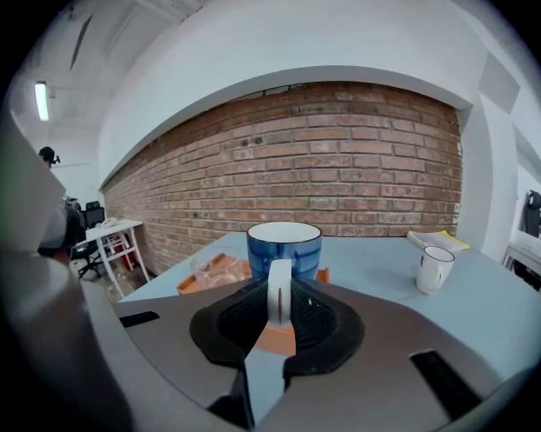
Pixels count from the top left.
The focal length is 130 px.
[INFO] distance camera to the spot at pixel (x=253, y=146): 21.8 in
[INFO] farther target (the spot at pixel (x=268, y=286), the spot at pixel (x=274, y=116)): The spot at pixel (x=274, y=116)
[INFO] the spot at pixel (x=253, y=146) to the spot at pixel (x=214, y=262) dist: 20.0 in
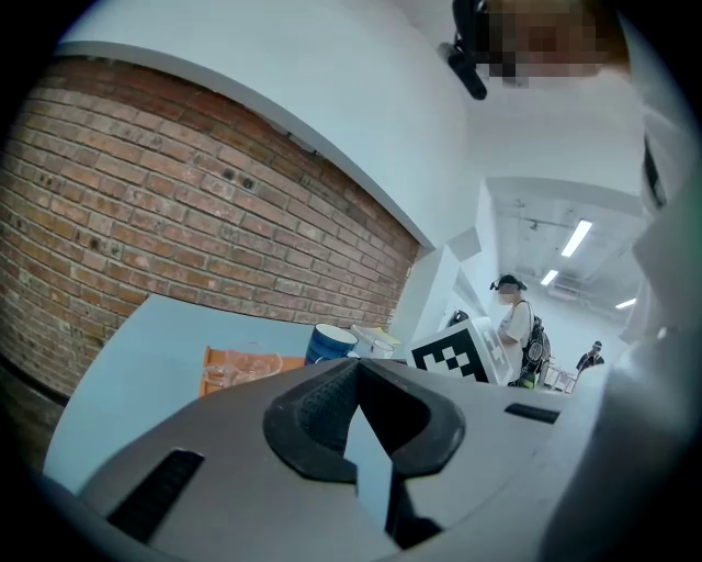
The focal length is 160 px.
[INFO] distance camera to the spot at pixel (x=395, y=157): 24.5 in
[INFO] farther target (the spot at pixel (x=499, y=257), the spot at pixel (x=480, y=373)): The spot at pixel (x=499, y=257)
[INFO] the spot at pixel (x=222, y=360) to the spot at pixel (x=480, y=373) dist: 13.2 in
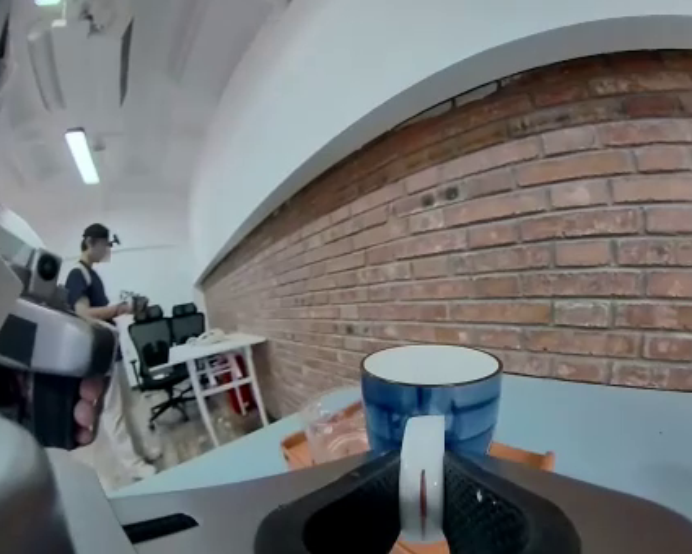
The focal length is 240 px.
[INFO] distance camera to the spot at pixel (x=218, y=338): 71.2 in
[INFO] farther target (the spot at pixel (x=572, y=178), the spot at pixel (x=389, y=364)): The spot at pixel (x=572, y=178)
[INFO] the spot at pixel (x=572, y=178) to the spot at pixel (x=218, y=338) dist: 82.7 in
